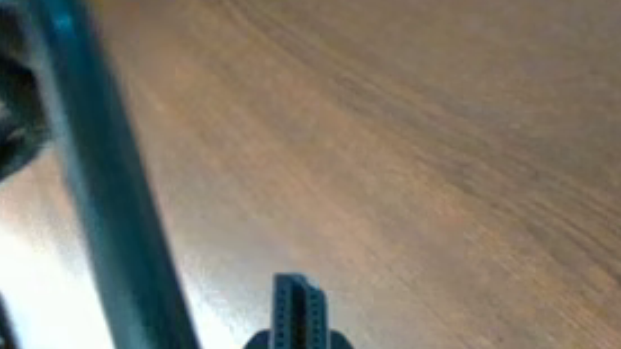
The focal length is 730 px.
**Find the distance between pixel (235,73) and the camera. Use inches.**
24.0

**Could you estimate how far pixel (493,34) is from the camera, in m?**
0.475

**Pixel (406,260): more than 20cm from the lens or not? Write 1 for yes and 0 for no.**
1

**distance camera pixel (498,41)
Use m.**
0.470

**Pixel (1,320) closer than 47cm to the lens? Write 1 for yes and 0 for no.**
0

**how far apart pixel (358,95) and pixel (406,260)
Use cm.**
14.1

